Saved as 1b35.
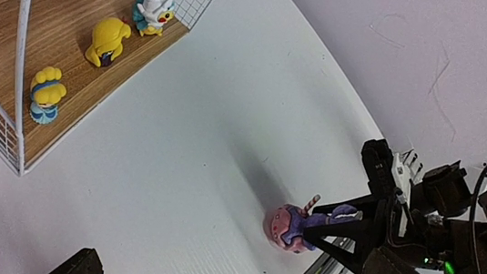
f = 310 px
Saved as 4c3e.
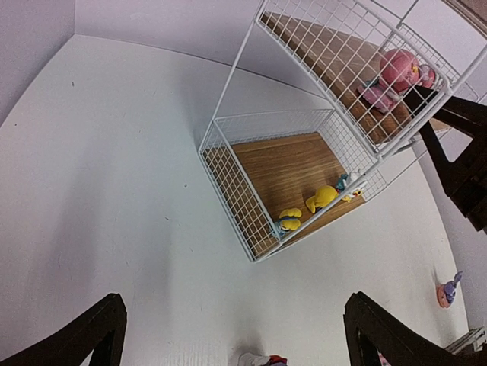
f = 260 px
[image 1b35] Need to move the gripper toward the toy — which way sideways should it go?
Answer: Left
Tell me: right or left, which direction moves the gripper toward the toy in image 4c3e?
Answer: Right
